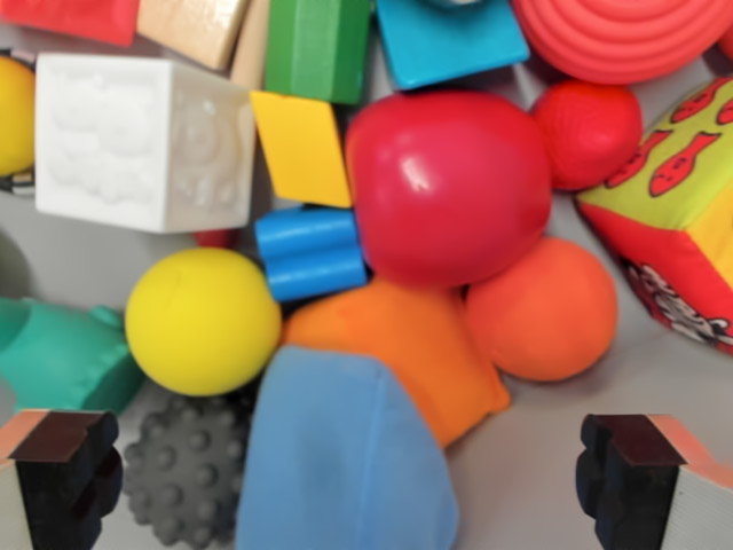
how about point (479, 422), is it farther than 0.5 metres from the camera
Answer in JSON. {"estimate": false}
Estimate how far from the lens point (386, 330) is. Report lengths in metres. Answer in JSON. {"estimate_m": 0.236}
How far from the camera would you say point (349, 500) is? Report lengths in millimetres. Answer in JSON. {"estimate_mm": 193}
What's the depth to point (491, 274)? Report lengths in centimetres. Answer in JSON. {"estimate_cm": 21.8}
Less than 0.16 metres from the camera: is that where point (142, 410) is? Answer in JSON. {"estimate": false}
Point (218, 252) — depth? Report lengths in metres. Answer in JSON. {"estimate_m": 0.239}
